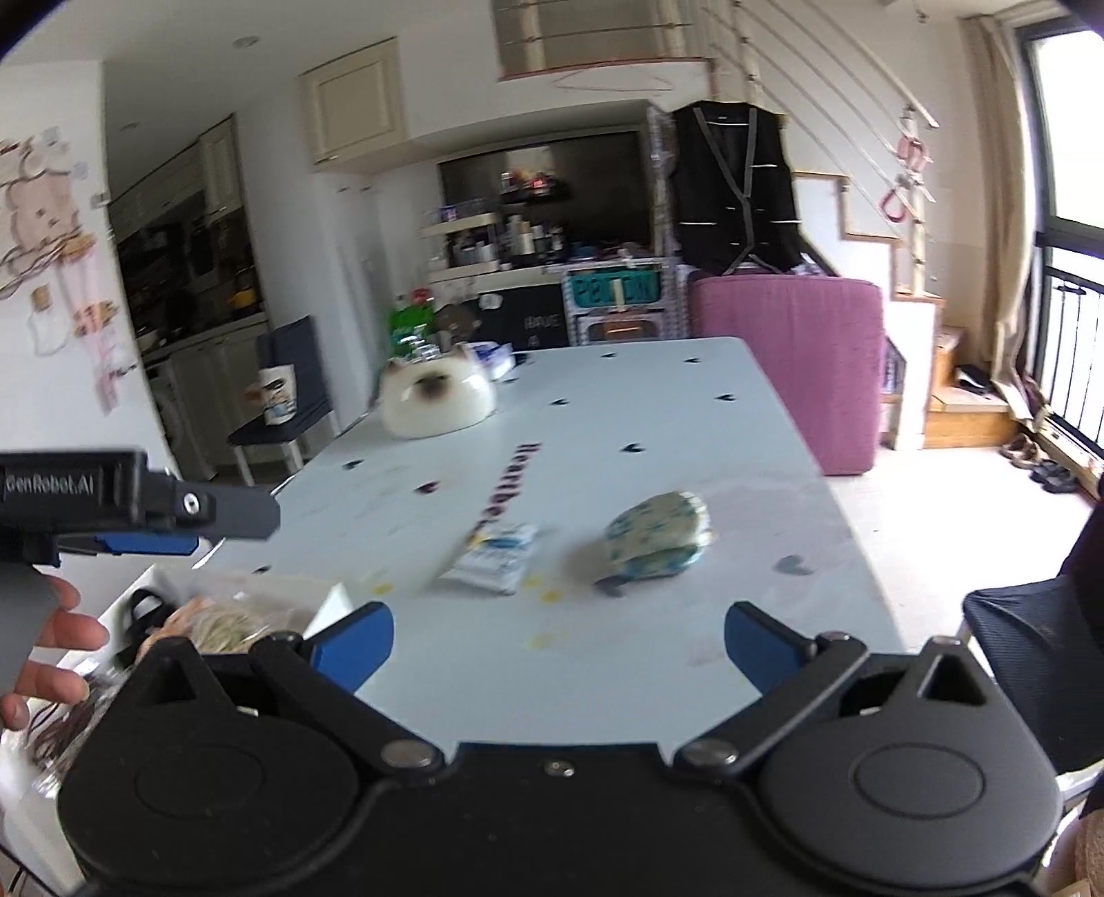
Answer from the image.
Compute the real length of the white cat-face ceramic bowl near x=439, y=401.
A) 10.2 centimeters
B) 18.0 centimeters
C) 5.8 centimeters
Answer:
B)
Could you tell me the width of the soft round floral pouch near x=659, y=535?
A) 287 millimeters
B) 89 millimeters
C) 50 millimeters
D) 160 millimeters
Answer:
B)
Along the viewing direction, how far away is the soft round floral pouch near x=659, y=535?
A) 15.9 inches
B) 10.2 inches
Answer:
A)
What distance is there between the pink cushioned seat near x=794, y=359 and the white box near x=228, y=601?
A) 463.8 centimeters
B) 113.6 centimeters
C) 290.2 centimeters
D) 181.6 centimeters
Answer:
D)
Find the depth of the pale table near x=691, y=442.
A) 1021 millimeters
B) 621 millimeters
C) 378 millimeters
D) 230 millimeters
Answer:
B)
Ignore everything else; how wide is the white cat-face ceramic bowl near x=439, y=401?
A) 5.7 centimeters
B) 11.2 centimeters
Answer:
B)
